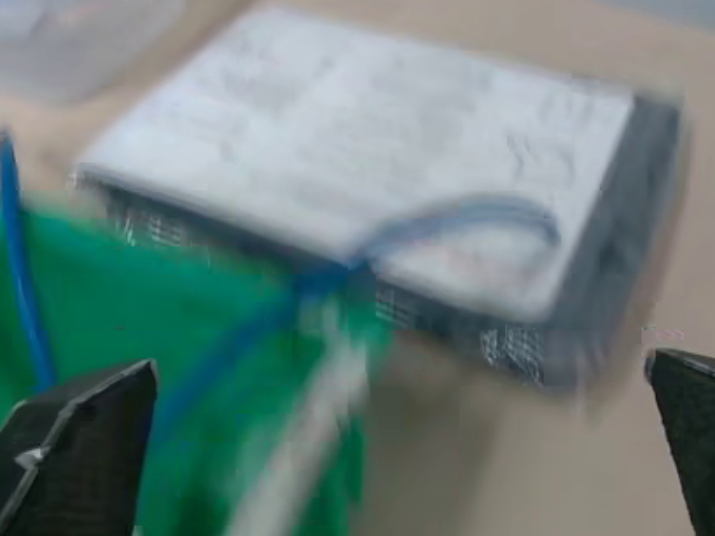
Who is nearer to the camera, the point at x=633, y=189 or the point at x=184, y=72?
The point at x=633, y=189.
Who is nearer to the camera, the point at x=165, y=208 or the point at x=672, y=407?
The point at x=672, y=407.
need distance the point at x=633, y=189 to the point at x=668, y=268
0.032 m.
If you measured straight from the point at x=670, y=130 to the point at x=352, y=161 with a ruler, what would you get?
0.133 m.
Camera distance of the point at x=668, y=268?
0.257 m.
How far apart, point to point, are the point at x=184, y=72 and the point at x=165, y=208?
0.074 m.
